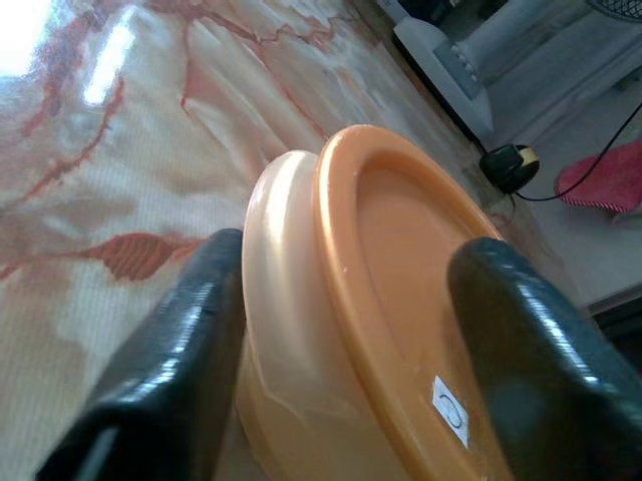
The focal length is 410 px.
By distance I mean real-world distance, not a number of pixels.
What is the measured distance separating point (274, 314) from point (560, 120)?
909 millimetres

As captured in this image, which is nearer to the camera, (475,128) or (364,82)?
(364,82)

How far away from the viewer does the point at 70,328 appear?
3.66 inches

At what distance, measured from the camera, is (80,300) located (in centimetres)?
9.8

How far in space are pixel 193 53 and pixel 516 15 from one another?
698 mm

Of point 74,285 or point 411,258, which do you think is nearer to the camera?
point 74,285

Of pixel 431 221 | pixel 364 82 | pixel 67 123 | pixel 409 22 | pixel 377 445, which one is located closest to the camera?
pixel 377 445

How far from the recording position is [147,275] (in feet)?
0.37

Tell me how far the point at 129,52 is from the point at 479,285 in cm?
15.7

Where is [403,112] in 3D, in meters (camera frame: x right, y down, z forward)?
(0.088, -0.141, 0.452)

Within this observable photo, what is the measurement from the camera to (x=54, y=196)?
0.11 m

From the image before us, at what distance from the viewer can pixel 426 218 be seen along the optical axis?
0.482ft

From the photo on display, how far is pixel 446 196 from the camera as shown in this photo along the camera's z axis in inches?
6.25

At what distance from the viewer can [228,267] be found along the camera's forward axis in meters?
0.09

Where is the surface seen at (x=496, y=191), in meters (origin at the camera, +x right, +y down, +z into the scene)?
(0.255, -0.072, 0.606)

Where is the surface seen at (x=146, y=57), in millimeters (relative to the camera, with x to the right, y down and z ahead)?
(-73, -75, 167)

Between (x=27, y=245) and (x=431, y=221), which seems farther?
(x=431, y=221)

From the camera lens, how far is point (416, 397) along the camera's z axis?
0.222 feet

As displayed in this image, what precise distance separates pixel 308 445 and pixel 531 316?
1.85 inches

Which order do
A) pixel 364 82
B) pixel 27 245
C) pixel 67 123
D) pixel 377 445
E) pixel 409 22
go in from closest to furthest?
1. pixel 377 445
2. pixel 27 245
3. pixel 67 123
4. pixel 364 82
5. pixel 409 22

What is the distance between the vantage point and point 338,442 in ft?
0.24

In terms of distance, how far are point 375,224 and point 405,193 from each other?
32 mm

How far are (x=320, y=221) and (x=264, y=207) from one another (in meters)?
0.02
